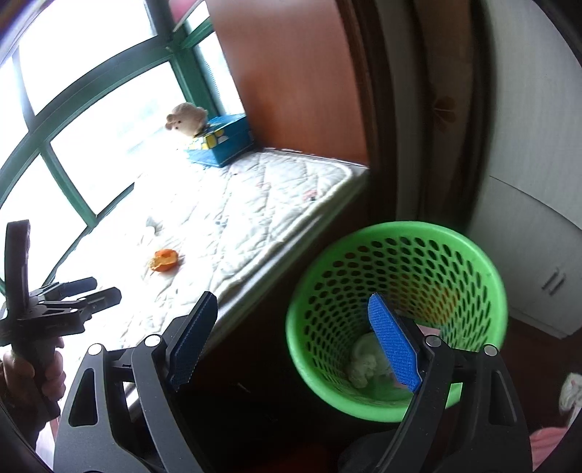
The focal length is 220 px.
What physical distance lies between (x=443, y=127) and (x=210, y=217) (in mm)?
575

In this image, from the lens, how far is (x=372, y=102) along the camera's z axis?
26.2 cm

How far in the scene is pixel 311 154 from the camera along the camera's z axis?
41.2 cm

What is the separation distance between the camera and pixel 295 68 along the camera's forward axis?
285mm

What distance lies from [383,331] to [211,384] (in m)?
0.29

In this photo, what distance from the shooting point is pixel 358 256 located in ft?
1.11

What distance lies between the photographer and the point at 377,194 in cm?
38.0

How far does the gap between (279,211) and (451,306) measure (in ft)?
1.05

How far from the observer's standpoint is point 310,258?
0.31 meters

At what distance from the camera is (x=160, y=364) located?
0.199ft

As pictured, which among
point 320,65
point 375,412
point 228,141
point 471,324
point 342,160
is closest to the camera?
point 375,412

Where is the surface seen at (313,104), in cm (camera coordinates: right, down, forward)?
(3.3, -21.2, 31.9)

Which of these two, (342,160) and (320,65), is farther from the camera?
(342,160)

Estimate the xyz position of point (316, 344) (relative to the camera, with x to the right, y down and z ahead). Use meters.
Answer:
(0.032, 0.146, 0.274)

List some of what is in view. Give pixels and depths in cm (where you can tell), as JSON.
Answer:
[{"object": "orange peel", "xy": [164, 259], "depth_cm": 29.3}, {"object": "basket", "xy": [397, 309]}, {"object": "blue tissue box", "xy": [220, 144], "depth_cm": 46.2}]

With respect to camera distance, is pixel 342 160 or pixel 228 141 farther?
pixel 228 141

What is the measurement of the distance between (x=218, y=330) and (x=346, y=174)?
0.28 meters

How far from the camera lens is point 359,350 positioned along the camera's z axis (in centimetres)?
39.0
